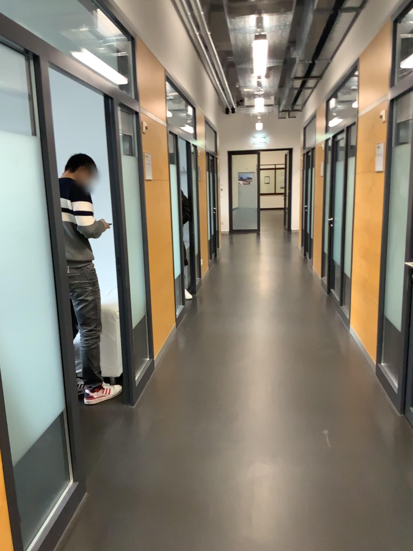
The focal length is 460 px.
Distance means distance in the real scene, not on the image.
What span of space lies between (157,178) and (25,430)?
2548 mm

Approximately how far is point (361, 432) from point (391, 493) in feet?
1.79

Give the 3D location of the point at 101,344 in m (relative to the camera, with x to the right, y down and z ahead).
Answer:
(-0.77, 0.55, 3.36)

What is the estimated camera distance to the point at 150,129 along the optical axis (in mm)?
3746

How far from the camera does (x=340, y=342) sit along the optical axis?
4.39 metres

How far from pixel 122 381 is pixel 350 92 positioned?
3.65 metres

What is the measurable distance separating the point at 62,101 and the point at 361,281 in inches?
116

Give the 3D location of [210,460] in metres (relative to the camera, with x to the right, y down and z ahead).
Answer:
(0.03, 1.07, 2.56)

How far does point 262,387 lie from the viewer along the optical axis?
3.46 m

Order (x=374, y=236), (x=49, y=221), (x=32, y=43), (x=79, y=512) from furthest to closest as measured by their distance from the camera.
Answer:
(x=374, y=236) > (x=79, y=512) > (x=49, y=221) > (x=32, y=43)

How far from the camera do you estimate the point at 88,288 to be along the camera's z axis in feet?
10.2

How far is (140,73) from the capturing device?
361 cm

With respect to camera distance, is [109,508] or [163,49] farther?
[163,49]

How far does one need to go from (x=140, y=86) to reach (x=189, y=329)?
247cm

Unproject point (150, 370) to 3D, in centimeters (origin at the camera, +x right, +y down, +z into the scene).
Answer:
(-46, 84, 381)

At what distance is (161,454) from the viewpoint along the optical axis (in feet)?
8.64

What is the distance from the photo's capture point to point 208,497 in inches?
89.1

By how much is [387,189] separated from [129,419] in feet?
8.12

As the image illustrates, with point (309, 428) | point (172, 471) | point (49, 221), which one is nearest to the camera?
point (49, 221)

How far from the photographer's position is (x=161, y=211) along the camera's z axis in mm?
3938

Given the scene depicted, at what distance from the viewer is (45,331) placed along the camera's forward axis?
6.40ft

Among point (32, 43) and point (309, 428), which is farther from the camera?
point (309, 428)

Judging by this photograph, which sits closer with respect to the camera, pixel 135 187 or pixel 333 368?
pixel 135 187
